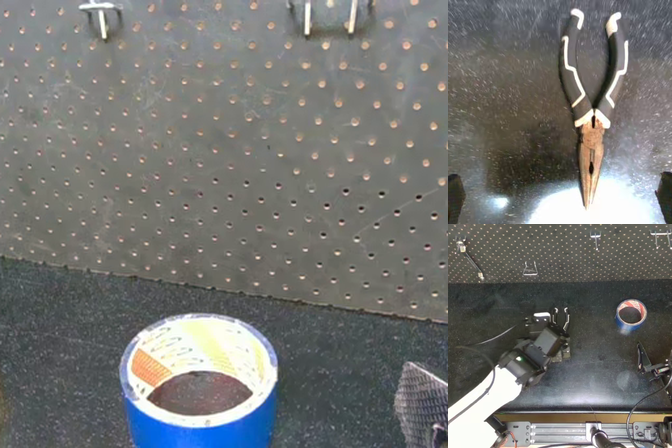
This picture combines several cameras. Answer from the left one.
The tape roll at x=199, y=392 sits 21.4 cm from the gripper's fingertips.
